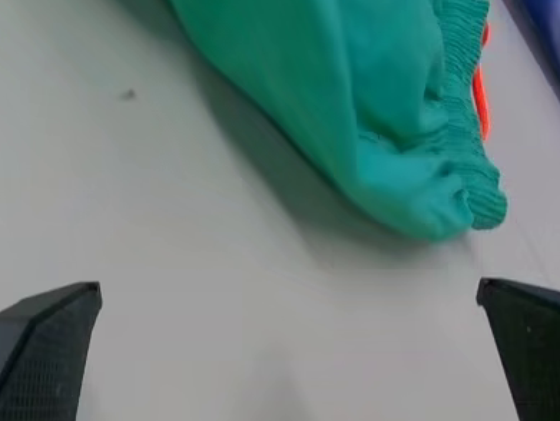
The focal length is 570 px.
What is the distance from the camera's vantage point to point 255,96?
0.188 m

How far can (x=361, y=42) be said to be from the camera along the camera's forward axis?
0.629 feet

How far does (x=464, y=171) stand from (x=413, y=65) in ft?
0.173

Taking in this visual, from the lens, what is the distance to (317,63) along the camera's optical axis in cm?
17.0

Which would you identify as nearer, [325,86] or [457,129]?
[325,86]

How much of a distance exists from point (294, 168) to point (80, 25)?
0.265ft

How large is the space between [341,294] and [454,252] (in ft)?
0.253

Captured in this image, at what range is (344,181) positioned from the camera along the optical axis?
0.186 metres

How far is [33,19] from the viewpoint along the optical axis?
14.9cm

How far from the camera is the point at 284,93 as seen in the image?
178 millimetres

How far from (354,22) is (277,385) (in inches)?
4.59

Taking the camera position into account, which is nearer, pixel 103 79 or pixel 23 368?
pixel 23 368

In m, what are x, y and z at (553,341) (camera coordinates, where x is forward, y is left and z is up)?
(0.080, -0.038, -0.018)

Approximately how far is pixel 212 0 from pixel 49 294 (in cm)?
11.9

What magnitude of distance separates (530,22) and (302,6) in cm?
42.4

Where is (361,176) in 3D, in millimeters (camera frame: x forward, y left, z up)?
(185, -26, 11)

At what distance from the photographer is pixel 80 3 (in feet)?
0.536

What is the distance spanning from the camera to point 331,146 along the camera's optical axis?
0.594 ft

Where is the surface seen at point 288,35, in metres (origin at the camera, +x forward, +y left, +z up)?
(0.169, -0.002, 0.051)

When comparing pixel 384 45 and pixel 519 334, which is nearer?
pixel 519 334

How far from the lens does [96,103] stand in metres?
0.151

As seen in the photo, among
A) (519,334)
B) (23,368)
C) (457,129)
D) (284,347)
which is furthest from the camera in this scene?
(457,129)

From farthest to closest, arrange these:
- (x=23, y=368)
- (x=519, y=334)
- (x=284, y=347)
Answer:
(x=284, y=347) → (x=519, y=334) → (x=23, y=368)
